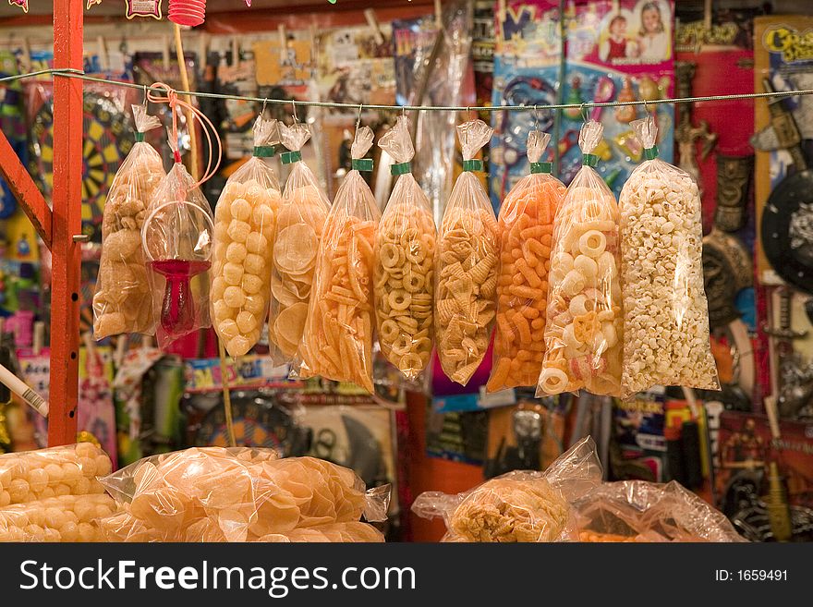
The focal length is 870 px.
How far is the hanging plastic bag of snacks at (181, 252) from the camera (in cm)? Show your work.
Edges: (169, 132), (169, 344)
Real size ~ 40.0 cm
Size in pixels = 344 - 132 = 212 px
Depth = focal length * real size / size in pixels = 870 * 40.0 / 212 = 164.2 cm
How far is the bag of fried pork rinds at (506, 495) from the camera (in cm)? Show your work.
Edges: (411, 510), (596, 447)
Real size ~ 34.5 cm
Size in pixels = sqrt((596 - 411)**2 + (510 - 447)**2) = 195 px
Depth = focal length * real size / size in pixels = 870 * 34.5 / 195 = 153.9 cm
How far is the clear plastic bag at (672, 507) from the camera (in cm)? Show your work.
Edges: (576, 538), (746, 539)
Real size ~ 35.6 cm
Size in pixels = sqrt((746 - 576)**2 + (539 - 538)**2) = 170 px
Depth = focal length * real size / size in pixels = 870 * 35.6 / 170 = 182.2 cm
